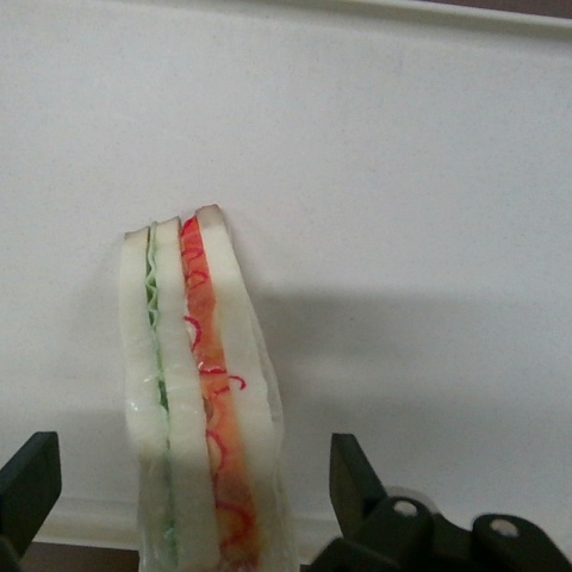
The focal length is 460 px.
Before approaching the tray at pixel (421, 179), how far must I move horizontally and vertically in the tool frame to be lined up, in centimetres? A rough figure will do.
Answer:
10 centimetres right, 9 centimetres up
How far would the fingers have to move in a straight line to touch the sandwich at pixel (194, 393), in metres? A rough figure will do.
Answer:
about 0.02 metres
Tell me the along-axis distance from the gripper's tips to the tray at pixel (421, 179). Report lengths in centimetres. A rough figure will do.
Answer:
about 6 centimetres
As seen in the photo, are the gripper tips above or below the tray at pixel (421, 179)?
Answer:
below
